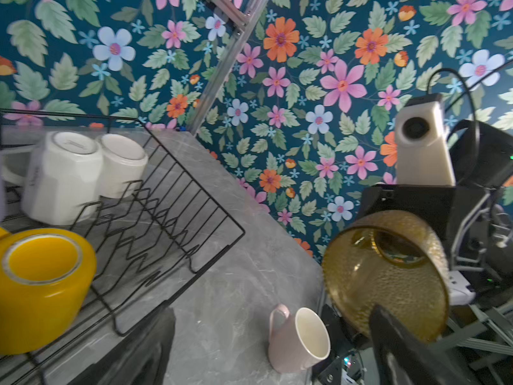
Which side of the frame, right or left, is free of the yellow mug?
right
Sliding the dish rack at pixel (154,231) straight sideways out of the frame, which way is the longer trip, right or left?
right
